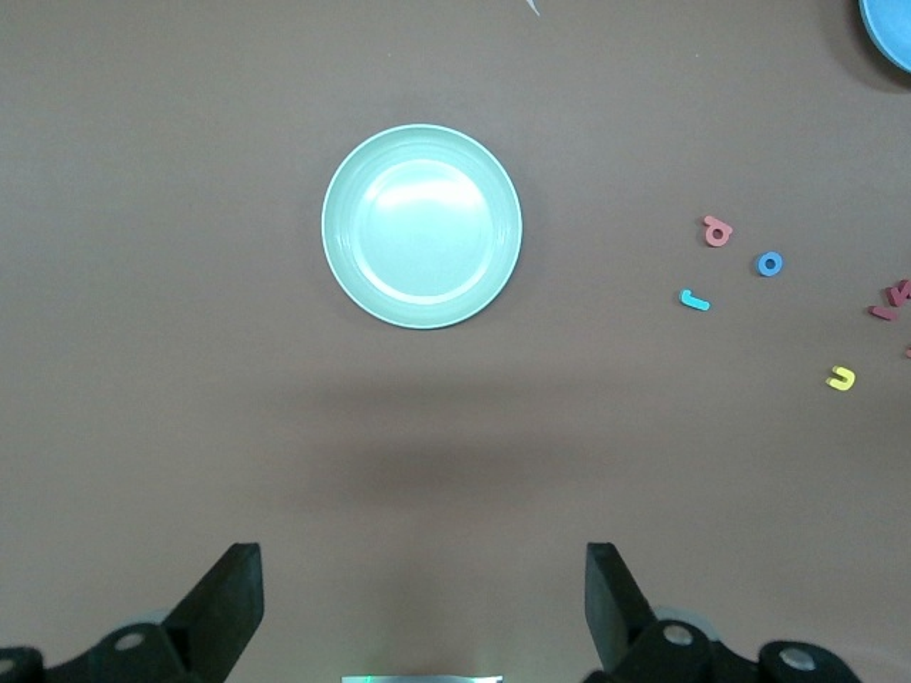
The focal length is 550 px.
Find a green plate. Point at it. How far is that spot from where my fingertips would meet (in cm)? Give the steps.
Where the fingertips would meet: at (425, 556), depth ≈ 16.4 cm
Green plate: at (422, 226), depth ≈ 56.1 cm
Forward = object depth - fingertip depth = 56.1 - 16.4 = 39.7 cm
Right of the fingertips ≈ -2.8 cm
Down from the fingertips ≈ -18.5 cm
Straight-line distance = √(forward² + right² + down²) = √(39.7² + (-2.8)² + (-18.5)²) = 43.9 cm
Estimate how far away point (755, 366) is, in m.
0.59
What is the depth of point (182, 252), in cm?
56.8
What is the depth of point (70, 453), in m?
0.60
